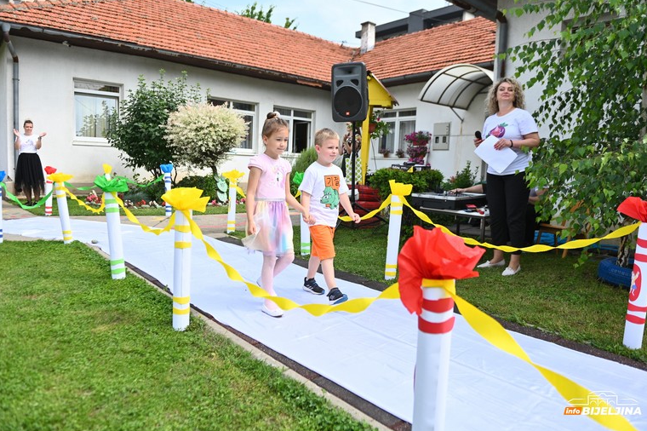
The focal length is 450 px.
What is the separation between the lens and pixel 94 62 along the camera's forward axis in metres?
11.7

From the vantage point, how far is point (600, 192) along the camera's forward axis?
367 centimetres

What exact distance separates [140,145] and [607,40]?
9943 mm

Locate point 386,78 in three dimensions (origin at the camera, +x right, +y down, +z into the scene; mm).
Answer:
(2006, -4382, 14598)

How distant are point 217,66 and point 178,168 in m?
3.32

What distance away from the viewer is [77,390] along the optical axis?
222cm

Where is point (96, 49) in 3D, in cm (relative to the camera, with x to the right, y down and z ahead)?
(-584, -426, 1171)

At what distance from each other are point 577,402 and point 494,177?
10.4 feet

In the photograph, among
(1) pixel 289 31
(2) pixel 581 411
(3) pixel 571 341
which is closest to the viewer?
(2) pixel 581 411

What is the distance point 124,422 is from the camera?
6.48 feet

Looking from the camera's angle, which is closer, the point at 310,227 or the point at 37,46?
the point at 310,227

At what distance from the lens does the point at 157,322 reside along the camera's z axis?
126 inches

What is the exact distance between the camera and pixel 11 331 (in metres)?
2.87

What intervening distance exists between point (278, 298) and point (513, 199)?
3.34 meters

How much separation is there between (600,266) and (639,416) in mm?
2980

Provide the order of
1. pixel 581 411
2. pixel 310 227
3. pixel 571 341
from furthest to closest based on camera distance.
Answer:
pixel 310 227 → pixel 571 341 → pixel 581 411

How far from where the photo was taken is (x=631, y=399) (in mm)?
2388

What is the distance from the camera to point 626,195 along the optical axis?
375 cm

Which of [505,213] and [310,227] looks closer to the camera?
[310,227]

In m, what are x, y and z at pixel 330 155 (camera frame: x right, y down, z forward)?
(0.06, -0.52, 3.94)

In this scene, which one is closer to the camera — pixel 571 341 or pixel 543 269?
pixel 571 341

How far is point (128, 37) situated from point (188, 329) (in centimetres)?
1119

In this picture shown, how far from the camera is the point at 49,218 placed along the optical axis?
26.5 feet
